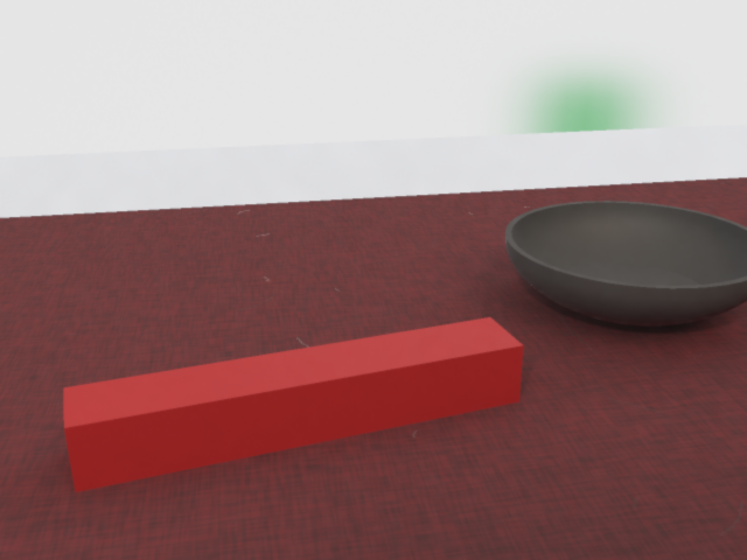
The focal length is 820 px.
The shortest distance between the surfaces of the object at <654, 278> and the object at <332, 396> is 4.2cm.
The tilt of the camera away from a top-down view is 68 deg.
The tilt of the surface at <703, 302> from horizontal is 70 deg.
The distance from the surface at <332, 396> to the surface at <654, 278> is 20.7cm.
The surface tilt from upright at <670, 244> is 46 deg.
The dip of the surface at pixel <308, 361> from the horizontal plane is 0 deg.
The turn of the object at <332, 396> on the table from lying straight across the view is 20 deg.
